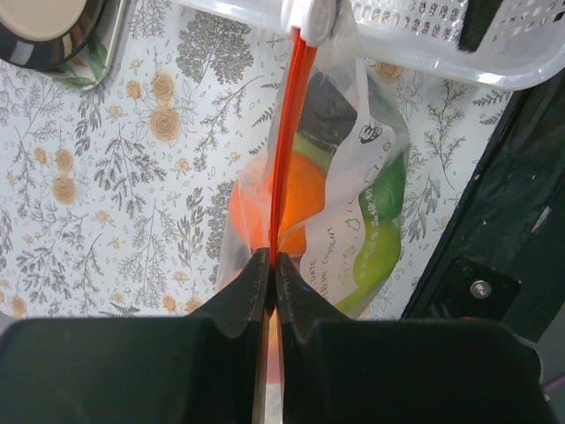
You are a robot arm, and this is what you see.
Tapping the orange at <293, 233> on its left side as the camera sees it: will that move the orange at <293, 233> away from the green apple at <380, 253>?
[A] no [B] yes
[A] no
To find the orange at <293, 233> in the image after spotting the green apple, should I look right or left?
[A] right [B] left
[B] left
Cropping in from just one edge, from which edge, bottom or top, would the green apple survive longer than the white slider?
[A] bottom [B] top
[B] top
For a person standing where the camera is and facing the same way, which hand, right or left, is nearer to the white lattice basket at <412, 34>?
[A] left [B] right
[B] right
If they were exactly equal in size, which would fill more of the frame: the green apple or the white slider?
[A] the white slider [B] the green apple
[A] the white slider
